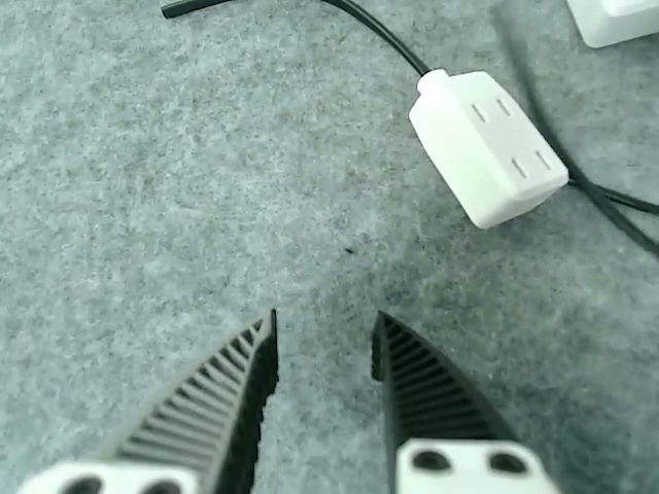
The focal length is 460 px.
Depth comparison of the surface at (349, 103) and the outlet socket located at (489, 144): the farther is the surface at (349, 103).
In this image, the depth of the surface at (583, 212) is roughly 6.2 in.
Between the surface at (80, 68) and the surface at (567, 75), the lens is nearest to the surface at (567, 75).
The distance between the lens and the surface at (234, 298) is 6.5 in.
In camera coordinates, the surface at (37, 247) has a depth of 7.1 in.
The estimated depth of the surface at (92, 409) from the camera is 6.4 in.
